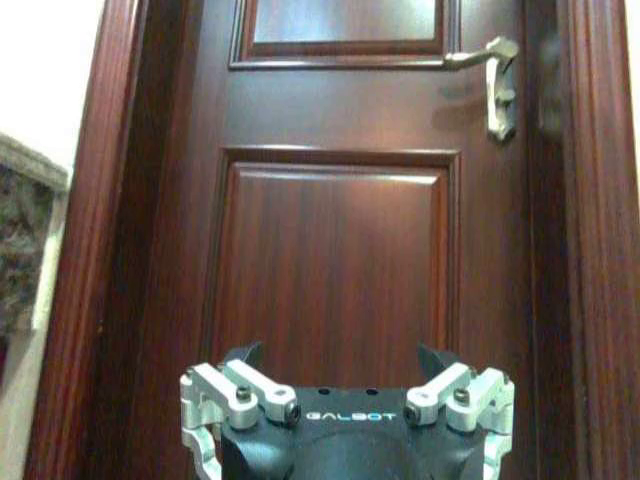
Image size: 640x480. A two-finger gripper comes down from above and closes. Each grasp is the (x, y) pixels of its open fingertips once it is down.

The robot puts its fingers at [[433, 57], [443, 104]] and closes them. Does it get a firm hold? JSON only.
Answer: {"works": false, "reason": "slips"}

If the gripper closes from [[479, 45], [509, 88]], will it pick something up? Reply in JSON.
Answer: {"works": true}

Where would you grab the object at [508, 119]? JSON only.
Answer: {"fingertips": [[484, 43], [487, 82]]}

